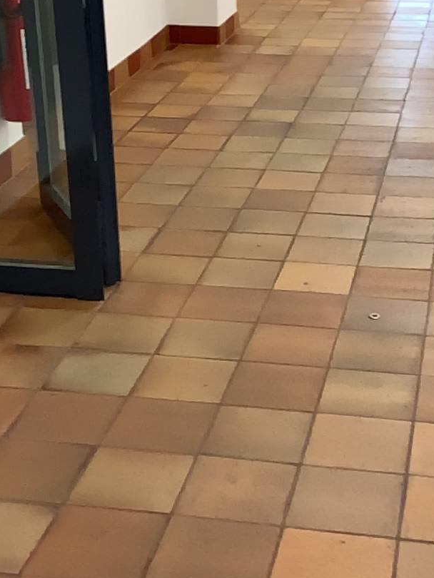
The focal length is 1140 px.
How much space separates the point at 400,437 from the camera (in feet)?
9.24

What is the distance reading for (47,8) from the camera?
10.8ft

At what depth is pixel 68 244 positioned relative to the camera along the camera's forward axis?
147 inches

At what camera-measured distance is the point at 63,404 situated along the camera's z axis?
9.90ft

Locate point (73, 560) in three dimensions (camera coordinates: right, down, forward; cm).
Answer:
(-30, 57, 242)

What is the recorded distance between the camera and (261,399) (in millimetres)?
3011

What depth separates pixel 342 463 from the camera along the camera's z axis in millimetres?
2722

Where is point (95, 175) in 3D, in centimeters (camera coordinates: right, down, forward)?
(-38, -36, 359)

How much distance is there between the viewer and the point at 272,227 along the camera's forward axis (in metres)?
4.17

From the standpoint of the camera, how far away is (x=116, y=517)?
8.38ft

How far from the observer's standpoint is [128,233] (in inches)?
163
